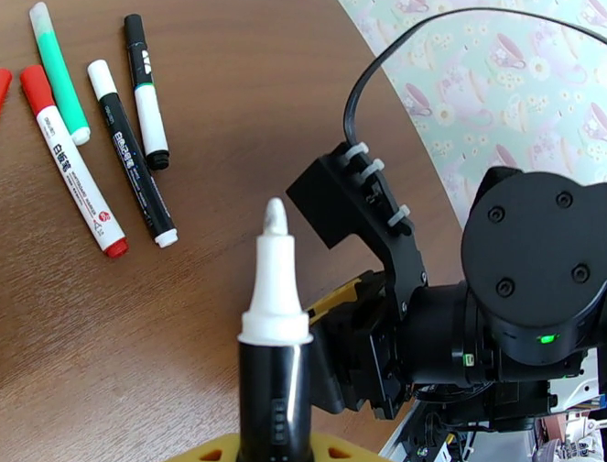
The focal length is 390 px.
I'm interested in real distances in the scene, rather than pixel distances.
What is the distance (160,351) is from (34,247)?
0.325ft

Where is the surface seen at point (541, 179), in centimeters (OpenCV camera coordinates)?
(9.3, -2.1, 12.7)

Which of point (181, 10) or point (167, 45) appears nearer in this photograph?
point (167, 45)

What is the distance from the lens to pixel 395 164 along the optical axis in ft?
1.611

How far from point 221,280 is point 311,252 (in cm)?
9.6

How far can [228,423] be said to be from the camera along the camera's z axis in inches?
8.97

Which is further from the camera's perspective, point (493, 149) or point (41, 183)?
point (493, 149)

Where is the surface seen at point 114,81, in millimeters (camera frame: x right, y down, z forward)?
(-137, -114, 245)

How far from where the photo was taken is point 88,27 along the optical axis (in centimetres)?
23.9

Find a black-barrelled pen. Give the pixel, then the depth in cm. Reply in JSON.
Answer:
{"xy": [276, 405], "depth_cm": 6.3}

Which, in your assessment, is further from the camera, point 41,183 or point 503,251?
point 41,183

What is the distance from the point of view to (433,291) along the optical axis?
20.7cm

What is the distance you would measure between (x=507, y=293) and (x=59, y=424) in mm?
223

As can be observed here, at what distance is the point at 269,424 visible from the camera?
0.205 ft

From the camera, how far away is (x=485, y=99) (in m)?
0.569

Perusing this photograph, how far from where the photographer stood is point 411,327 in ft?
0.647

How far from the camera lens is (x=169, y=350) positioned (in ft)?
0.717

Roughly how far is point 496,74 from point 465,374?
550 millimetres
